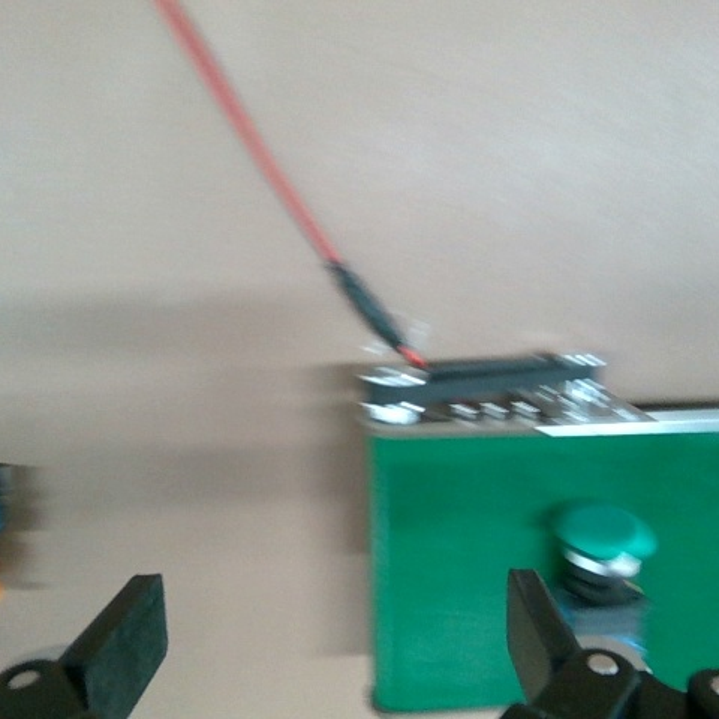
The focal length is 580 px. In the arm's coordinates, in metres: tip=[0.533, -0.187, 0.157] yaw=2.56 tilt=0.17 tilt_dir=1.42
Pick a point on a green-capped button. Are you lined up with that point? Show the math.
Green-capped button: pixel (602, 532)
Going straight down, the gripper lands at: (335, 405)
Gap right in the picture: about 0.125 m
Gap up in the picture: about -0.046 m
Picture right, in the arm's axes = (cos(yaw), sin(yaw)) = (cos(2.56), sin(2.56)) = (-0.836, 0.549)
Picture up, in the arm's axes = (-sin(yaw), cos(yaw)) = (-0.549, -0.836)
Move = gap right * picture right + gap up * picture up = 0.125 * (-0.836, 0.549) + (-0.046) * (-0.549, -0.836) = (-0.079, 0.107) m
Goal = tip + move = (0.533, -0.187) + (-0.079, 0.107) = (0.454, -0.080) m
Length of the move = sqrt((-0.079)^2 + 0.107^2) = 0.133 m
Lined up (within 0.02 m)? 0.133 >= 0.02, so no
